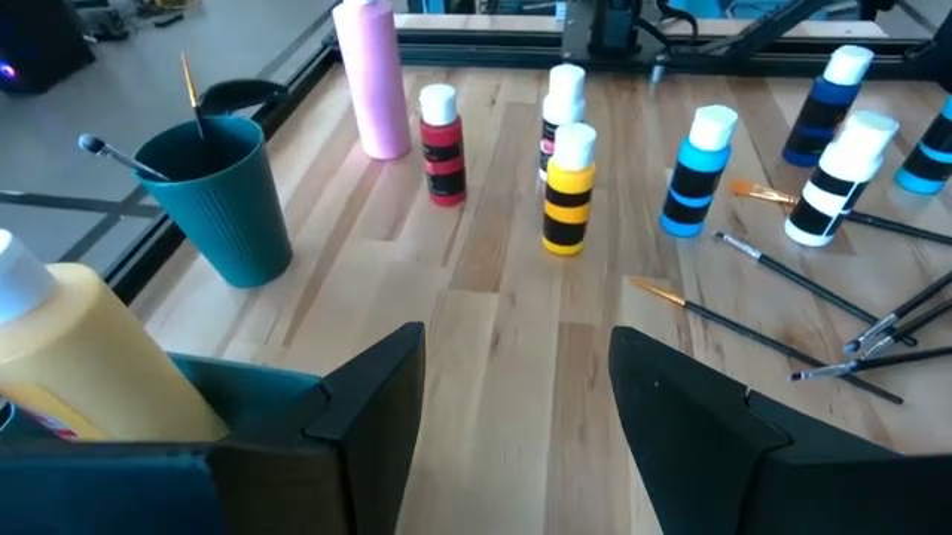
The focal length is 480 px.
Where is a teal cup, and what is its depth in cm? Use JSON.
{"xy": [219, 201], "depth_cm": 30.0}
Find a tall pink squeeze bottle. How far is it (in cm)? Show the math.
Position in the image: (365, 46)
Opposite edges: (350, 83), (401, 72)
Span in pixels = sqrt((401 - 350)^2 + (83 - 72)^2) = 52 px
Physical span ≈ 4.6 cm
Depth = focal length * physical span / span in pixels = 480 * 4.6 / 52 = 42.5 cm
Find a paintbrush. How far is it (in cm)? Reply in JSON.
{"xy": [705, 312], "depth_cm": 32.8}
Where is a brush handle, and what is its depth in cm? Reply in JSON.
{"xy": [887, 225], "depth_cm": 37.8}
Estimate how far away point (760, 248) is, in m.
0.37
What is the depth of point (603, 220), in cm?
40.3
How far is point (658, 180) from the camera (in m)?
0.44
